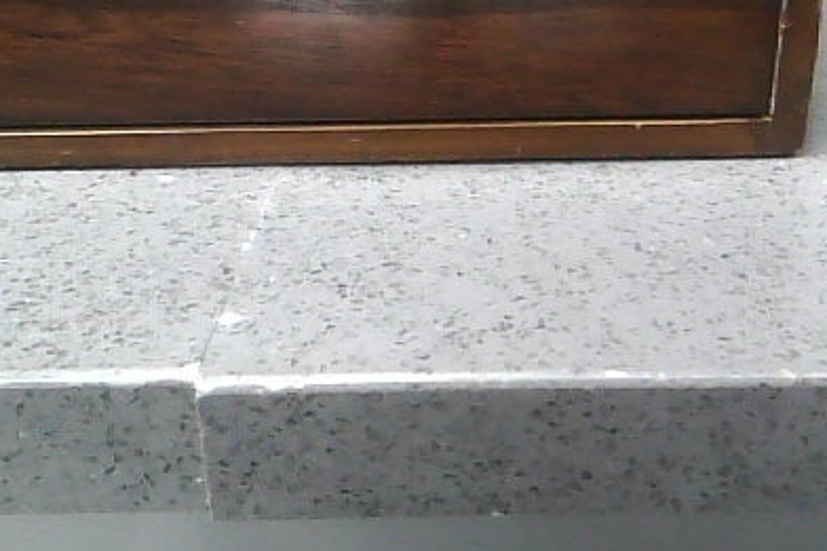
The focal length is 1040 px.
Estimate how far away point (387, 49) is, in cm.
33.4
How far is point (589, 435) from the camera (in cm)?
24.2
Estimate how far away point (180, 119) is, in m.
0.340
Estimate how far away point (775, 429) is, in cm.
24.2
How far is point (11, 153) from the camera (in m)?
0.344
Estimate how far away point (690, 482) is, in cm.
24.8
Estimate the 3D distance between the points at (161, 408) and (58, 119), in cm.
13.8
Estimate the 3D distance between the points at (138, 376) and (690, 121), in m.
0.193
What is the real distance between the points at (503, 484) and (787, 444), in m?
0.068
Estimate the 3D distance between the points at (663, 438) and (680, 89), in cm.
13.4
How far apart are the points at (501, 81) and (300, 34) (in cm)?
6.6
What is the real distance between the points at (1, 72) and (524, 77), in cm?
16.9
